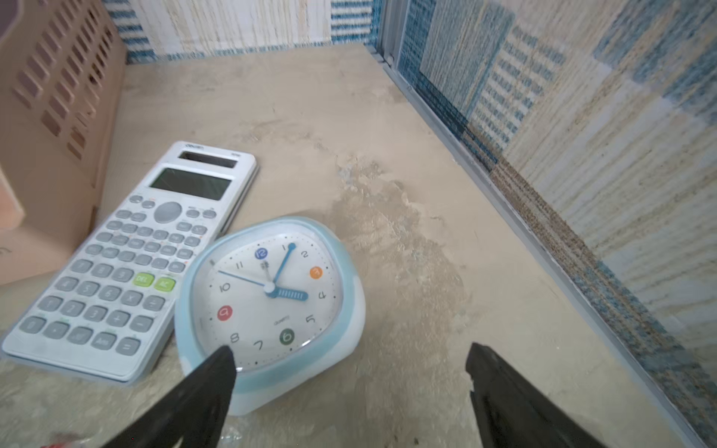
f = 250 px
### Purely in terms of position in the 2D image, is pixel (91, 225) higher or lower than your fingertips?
higher

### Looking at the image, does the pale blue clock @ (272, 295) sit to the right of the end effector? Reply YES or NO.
NO

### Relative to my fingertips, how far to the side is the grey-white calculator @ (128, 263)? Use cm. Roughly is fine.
15cm to the left

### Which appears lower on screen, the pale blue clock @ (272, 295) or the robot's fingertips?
the robot's fingertips

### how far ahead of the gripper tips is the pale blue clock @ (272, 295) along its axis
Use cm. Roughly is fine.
5cm

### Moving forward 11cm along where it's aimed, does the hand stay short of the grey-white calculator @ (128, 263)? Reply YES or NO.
NO

